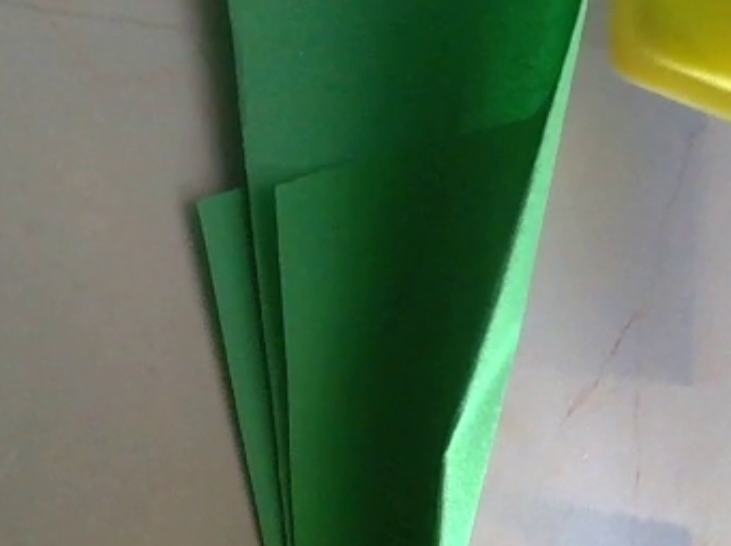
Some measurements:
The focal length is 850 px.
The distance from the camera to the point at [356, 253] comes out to 84 millimetres.
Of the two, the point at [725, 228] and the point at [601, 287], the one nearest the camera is the point at [601, 287].
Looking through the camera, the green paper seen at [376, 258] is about 86 millimetres away.
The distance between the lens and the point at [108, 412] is 66 millimetres.
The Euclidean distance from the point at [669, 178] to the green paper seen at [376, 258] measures 113 millimetres.
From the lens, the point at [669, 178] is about 178 millimetres away.
